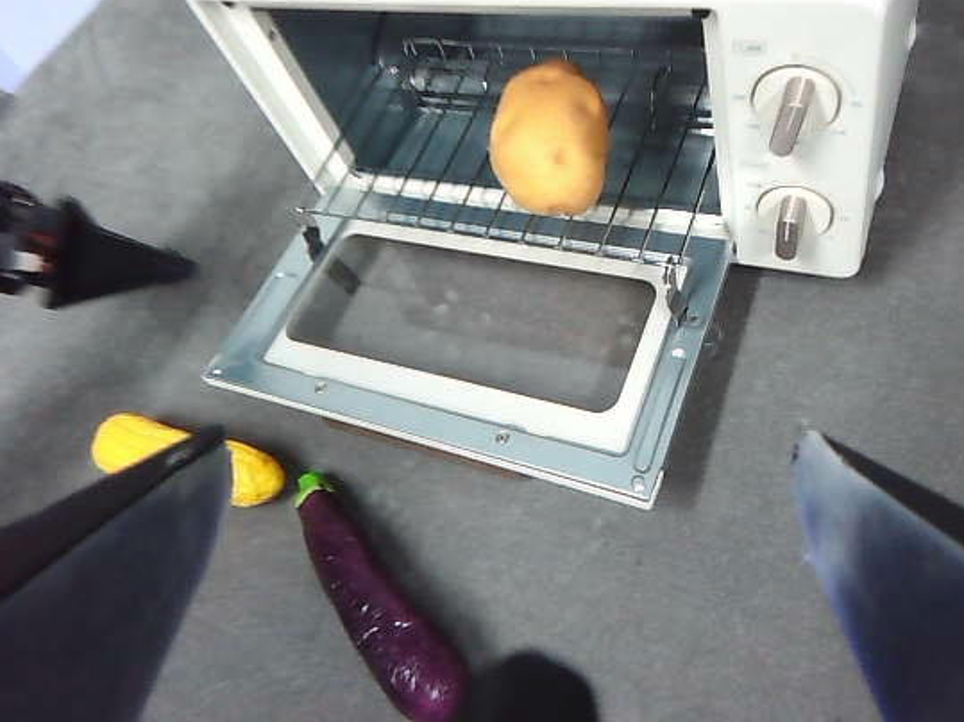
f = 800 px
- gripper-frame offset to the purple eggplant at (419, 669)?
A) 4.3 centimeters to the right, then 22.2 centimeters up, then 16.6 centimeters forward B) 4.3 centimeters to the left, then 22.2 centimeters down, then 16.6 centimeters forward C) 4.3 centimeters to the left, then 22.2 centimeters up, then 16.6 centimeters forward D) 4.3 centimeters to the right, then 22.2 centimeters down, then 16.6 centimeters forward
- B) 4.3 centimeters to the left, then 22.2 centimeters down, then 16.6 centimeters forward
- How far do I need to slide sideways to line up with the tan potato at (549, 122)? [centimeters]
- 1.8 centimeters to the right
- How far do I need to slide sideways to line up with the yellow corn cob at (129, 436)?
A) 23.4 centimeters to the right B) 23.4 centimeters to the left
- B) 23.4 centimeters to the left
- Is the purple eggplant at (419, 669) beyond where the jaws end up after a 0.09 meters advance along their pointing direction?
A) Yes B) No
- A) Yes
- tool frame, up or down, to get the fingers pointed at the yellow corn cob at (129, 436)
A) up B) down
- B) down
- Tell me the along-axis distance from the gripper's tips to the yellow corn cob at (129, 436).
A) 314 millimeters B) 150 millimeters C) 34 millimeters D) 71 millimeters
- A) 314 millimeters
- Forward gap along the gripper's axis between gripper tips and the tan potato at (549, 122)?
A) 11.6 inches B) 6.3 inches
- A) 11.6 inches
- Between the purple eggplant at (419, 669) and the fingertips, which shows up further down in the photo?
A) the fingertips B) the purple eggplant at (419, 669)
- B) the purple eggplant at (419, 669)
